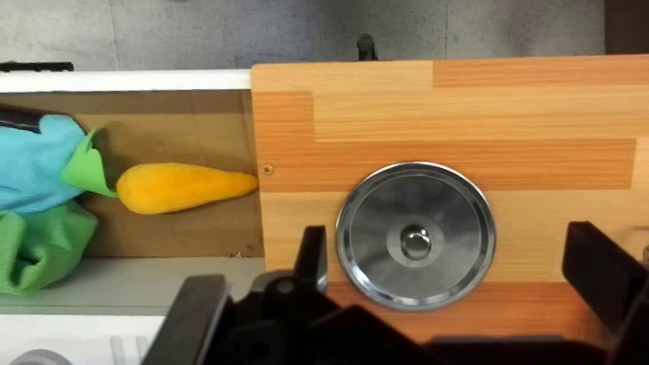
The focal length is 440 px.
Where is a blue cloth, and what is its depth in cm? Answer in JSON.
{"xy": [30, 155], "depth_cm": 33.6}
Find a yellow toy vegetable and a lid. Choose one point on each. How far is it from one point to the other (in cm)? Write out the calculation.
Yellow toy vegetable: at (169, 187), depth ≈ 34.3 cm
Lid: at (414, 226), depth ≈ 28.3 cm
Offset in the image plane ≈ 18.7 cm
Depth offset = 34.3 − 28.3 = 6.0 cm
Straight-line distance = √(offset in the image plane² + depth offset²) = √(18.7² + 6.0²) = 19.6 cm
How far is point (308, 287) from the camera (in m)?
0.113
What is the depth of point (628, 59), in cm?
25.2
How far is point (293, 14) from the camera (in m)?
0.807
